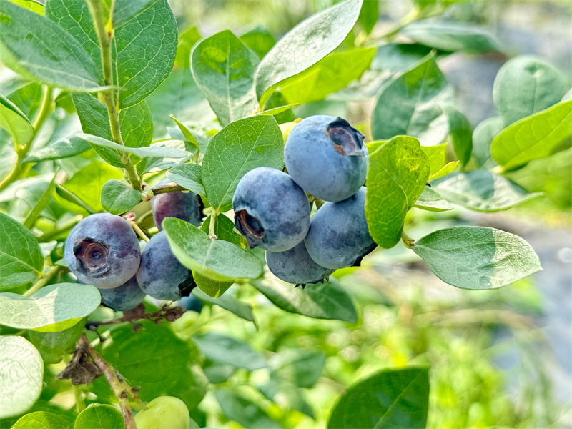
which one closer to camera, the point at (20,56) or the young leaf seen at (477,257)? Format: JSON
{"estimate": "point at (20,56)"}
How far away from the viewer does the cluster of blueberries seen at (255,218) sit in centimetres? Format: JSON
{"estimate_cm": 12.9}
Tell me if the point at (97,167) is farther away than the point at (372,206). Format: JSON
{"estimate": true}
Depth of the blueberry seen at (327,157) from the viewer in centimetres? Format: JSON
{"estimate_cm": 12.7}
Checking: how far is the point at (316,177) from my camera right now in centimetres? Format: JSON
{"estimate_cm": 12.7}
